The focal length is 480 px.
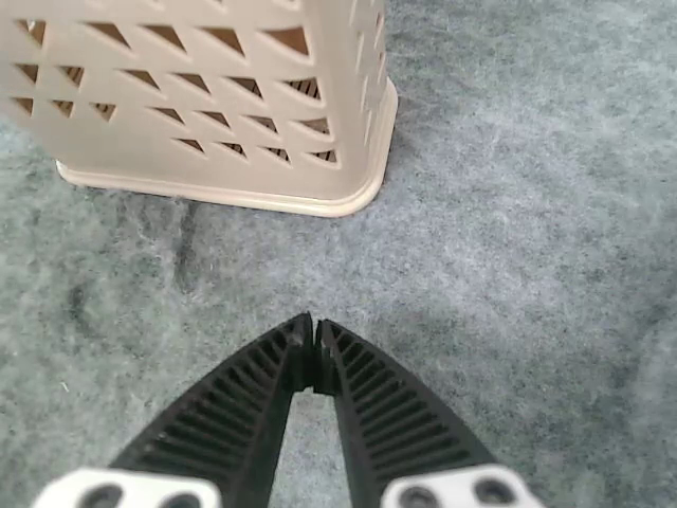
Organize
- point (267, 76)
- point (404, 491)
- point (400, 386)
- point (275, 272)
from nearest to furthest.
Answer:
point (404, 491) → point (400, 386) → point (267, 76) → point (275, 272)

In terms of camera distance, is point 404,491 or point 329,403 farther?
point 329,403

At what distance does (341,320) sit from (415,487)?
0.310 ft

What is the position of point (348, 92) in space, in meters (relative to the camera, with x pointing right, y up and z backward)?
(0.000, 0.045, -0.133)

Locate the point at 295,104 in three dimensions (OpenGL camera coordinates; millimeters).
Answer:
(-15, 41, -131)

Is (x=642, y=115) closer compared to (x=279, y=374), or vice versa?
(x=279, y=374)

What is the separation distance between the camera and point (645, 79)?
0.621 feet

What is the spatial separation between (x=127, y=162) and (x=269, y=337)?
108 mm

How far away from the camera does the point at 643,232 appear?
0.164 meters

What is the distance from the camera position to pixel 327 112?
134mm

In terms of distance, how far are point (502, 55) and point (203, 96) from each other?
133 millimetres

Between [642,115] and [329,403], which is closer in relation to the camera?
[329,403]

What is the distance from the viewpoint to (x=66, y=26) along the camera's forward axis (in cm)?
12.2

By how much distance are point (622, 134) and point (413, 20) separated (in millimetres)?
105

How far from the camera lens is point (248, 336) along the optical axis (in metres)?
0.169

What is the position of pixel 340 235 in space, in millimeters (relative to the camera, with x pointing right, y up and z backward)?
(-4, 7, -180)

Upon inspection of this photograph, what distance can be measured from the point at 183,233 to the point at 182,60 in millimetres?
80

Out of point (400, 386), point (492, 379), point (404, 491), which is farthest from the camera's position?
point (492, 379)

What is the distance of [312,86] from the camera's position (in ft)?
0.416

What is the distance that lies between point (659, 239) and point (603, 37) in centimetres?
9.5

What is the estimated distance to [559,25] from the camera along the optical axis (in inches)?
8.15

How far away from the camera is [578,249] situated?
0.165 meters

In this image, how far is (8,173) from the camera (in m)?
0.216
